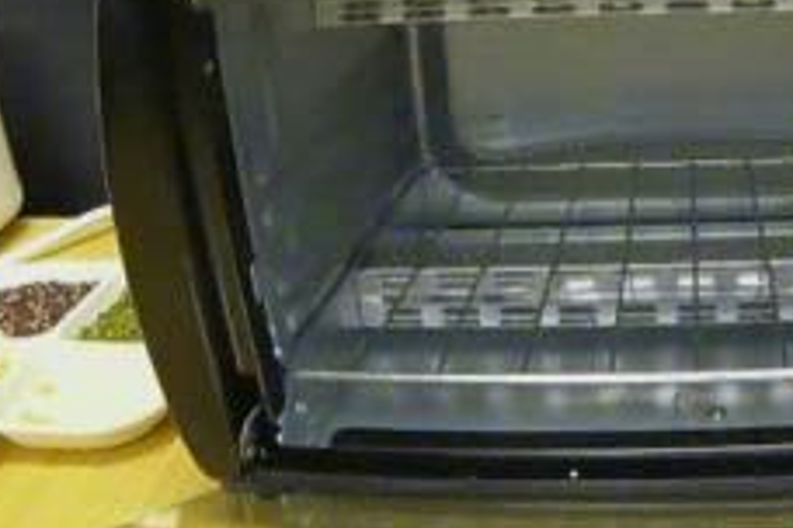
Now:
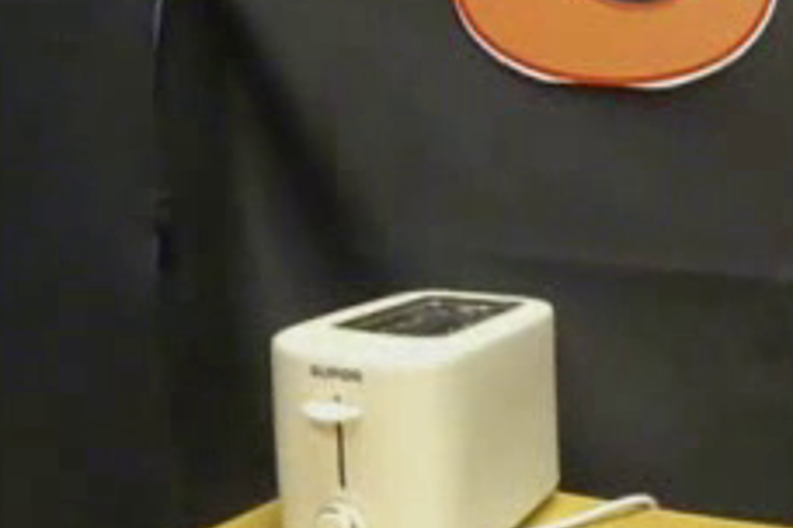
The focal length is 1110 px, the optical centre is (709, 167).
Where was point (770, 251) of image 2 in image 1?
out of view
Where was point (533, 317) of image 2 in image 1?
out of view
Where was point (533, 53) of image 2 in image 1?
out of view
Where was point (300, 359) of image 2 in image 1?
out of view
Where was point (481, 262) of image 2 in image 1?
out of view
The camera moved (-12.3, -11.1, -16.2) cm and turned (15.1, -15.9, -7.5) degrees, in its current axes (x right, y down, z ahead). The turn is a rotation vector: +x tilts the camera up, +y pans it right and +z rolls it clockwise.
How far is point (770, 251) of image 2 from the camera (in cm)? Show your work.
Match in image 1: out of view, so can't triangulate
Depth ≈ 79.1 cm
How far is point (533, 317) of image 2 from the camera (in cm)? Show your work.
Match in image 1: out of view, so can't triangulate
Depth ≈ 68.5 cm
